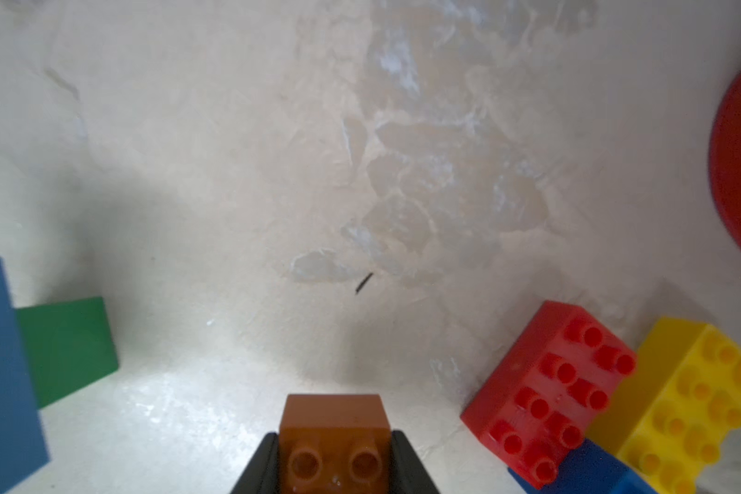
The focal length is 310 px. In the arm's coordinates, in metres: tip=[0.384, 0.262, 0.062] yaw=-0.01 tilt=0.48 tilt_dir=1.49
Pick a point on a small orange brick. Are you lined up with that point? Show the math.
Small orange brick: at (334, 477)
Spot straight below the gripper: (337, 454)
Error right in the picture ≈ -0.002 m
Error up in the picture ≈ -0.001 m
Picture right, in the arm's axes = (cos(yaw), sin(yaw)) = (cos(-0.01), sin(-0.01)) = (1.000, -0.010)
Picture up, in the arm's axes = (-sin(yaw), cos(yaw)) = (0.010, 1.000)
Move = error right × picture right + error up × picture up = -0.002 × (1.000, -0.010) + (-0.001) × (0.010, 1.000) = (-0.002, -0.001) m
Target = tip + move = (0.384, 0.262) + (-0.002, -0.001) = (0.382, 0.261) m
Distance to move = √((-0.002)² + (-0.001)²) = 0.002 m
Lined up (within 0.02 m)? 0.002 < 0.02, so yes
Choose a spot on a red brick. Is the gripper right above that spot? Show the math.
Red brick: at (545, 386)
Spot straight below the gripper: (337, 454)
Error right in the picture ≈ 0.084 m
Error up in the picture ≈ 0.010 m
Picture right, in the arm's axes = (cos(yaw), sin(yaw)) = (cos(-0.01), sin(-0.01)) = (1.000, -0.010)
Picture up, in the arm's axes = (-sin(yaw), cos(yaw)) = (0.010, 1.000)
Move = error right × picture right + error up × picture up = 0.084 × (1.000, -0.010) + 0.010 × (0.010, 1.000) = (0.084, 0.009) m
Target = tip + move = (0.384, 0.262) + (0.084, 0.009) = (0.468, 0.271) m
Distance to move = √(0.084² + 0.009²) = 0.084 m
Lined up (within 0.02 m)? 0.084 ≥ 0.02, so no
